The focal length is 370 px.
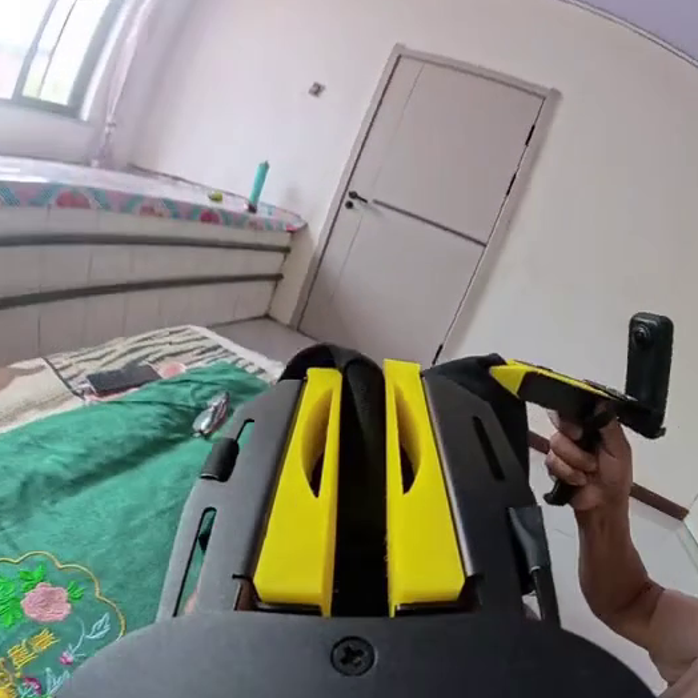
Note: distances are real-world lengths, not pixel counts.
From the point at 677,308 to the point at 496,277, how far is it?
1.265 meters

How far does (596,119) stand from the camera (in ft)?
5.961

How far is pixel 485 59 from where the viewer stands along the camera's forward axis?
1986 mm

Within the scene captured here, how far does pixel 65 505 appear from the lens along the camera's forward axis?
1.576 feet

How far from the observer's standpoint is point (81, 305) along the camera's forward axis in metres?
1.447

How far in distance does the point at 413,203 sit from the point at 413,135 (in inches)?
18.75

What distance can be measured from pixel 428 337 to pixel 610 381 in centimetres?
130.9

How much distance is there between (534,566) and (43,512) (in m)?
0.687

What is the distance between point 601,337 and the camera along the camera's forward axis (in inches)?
83.62

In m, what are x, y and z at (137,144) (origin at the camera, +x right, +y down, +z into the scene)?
(-2.083, -2.022, 3.075)

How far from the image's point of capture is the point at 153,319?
1895 millimetres

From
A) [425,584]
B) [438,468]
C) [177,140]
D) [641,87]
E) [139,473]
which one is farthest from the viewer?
[177,140]

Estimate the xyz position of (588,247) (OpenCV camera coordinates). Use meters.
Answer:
(1.498, -0.665, 2.035)

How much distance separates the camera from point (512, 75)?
6.406 ft

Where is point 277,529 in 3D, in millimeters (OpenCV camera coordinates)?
(-15, 37, 70)

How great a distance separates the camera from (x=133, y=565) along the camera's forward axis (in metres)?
0.437

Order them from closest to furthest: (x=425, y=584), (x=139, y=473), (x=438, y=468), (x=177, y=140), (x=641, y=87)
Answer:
(x=425, y=584), (x=438, y=468), (x=139, y=473), (x=641, y=87), (x=177, y=140)

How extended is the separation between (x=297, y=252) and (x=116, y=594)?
261.8cm

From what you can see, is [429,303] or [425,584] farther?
[429,303]

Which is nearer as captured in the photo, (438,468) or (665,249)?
(438,468)

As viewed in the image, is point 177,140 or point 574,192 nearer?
point 574,192

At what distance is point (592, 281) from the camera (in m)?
2.072

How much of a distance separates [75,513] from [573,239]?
2623 mm
